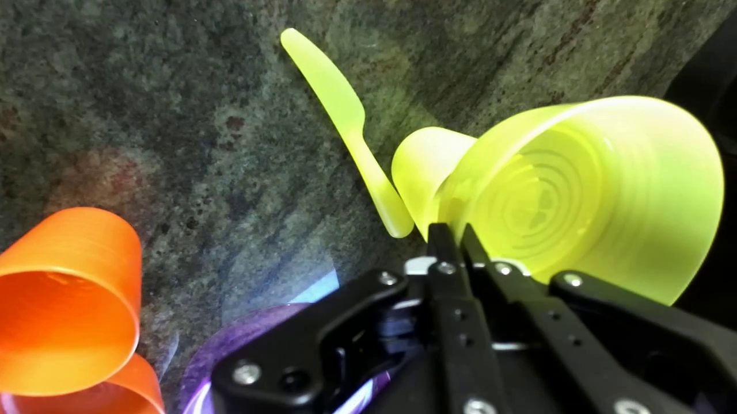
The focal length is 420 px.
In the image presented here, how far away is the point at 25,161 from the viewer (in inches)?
9.33

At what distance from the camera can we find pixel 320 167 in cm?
29.4

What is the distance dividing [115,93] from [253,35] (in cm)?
8.3

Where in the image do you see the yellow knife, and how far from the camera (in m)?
(356, 134), 0.288 m

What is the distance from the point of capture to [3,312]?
0.22 m

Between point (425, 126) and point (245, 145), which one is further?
point (425, 126)

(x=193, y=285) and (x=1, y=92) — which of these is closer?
(x=1, y=92)

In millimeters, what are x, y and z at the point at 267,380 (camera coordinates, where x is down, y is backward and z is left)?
(34, -83, 21)

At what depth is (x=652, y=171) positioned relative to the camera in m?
0.18

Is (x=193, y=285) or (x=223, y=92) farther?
(x=193, y=285)

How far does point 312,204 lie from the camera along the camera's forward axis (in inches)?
12.02

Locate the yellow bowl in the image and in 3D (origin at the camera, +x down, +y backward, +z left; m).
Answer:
(581, 198), at (-0.005, -0.204, -0.101)

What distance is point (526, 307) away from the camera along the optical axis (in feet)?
0.33

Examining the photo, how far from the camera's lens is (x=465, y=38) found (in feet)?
0.94

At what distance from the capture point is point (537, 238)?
21.5cm

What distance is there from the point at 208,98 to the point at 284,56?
0.170ft

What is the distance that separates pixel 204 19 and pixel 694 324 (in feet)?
0.83

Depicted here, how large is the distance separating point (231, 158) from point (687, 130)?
238mm

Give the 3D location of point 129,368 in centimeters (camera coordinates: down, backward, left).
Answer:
(10.6, -28.2, 16.1)
